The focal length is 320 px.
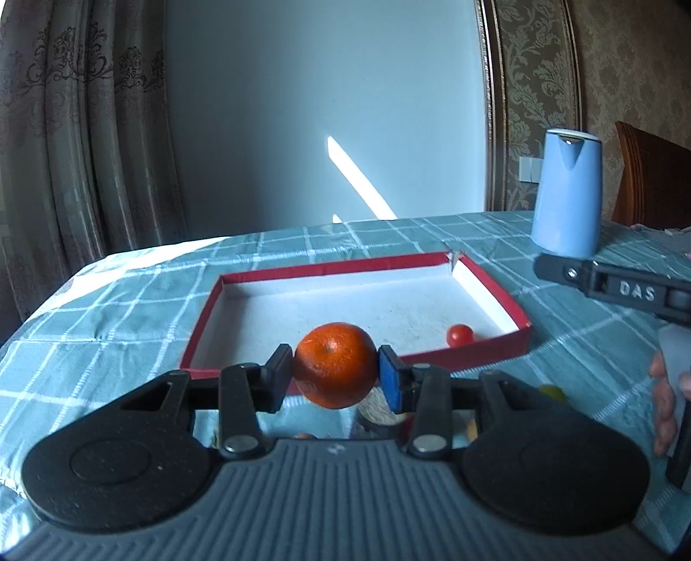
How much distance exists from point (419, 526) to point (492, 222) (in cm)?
74.2

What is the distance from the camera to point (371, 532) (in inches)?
1.48

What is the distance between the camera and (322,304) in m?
0.380

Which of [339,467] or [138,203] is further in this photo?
[138,203]

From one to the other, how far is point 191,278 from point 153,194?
84.5 cm

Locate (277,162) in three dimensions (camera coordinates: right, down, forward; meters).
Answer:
(-0.221, -0.420, 1.162)

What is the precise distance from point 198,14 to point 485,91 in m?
1.165

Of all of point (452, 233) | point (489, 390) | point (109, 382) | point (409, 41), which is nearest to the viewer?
point (489, 390)

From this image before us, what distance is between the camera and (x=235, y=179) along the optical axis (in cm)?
120.1

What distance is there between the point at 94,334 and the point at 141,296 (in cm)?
10.7

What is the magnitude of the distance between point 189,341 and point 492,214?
2.427 ft

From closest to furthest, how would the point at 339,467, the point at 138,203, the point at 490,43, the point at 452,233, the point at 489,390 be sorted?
the point at 339,467 < the point at 489,390 < the point at 452,233 < the point at 490,43 < the point at 138,203

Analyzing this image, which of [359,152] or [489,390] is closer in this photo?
[489,390]

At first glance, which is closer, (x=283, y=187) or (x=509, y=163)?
(x=509, y=163)

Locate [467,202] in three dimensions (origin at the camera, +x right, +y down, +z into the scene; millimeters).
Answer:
(488, -264, 1112)

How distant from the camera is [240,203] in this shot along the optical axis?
1.241 meters

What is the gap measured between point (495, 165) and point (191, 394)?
3.691ft

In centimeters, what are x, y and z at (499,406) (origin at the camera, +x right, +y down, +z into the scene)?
(4.3, 3.5, 7.1)

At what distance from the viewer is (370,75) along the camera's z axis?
98.7 cm

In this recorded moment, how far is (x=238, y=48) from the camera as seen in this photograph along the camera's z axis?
3.228 feet

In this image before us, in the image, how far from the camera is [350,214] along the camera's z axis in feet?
3.990

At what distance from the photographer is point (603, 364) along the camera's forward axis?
0.753 feet

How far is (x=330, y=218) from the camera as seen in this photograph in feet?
4.047
